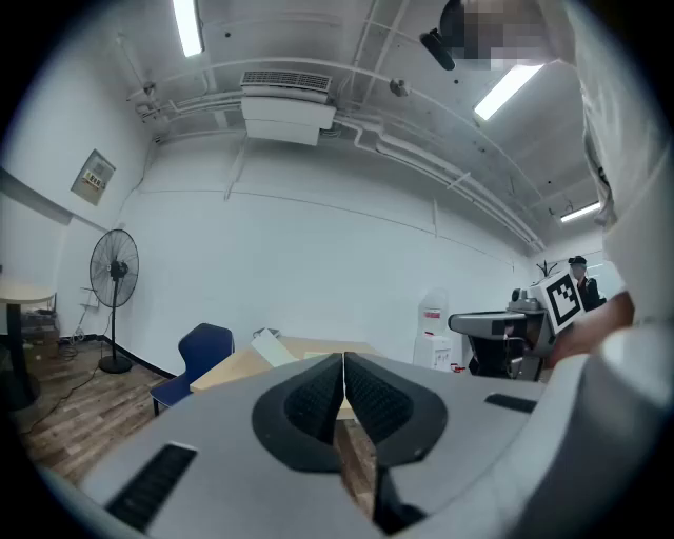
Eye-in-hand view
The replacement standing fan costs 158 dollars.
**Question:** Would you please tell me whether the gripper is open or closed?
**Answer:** Closed, or nearly so

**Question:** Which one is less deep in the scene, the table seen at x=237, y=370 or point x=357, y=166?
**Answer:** Closer: the table seen at x=237, y=370

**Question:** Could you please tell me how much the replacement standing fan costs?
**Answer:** It costs 158 dollars.

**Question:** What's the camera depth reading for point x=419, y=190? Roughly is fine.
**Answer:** Somewhere near 7 ft.

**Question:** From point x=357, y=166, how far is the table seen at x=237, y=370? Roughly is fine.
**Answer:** I'd say 8 ft.

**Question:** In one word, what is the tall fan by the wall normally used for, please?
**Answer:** Cooling

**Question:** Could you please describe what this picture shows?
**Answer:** A wide-angle view from a gripper shows a white-walled room with a standing fan, a blue chair, a light wood-coloured table, ceiling pipes and a person close by on the right.

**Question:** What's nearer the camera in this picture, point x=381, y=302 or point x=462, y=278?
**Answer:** Point x=381, y=302 is closer to the camera.

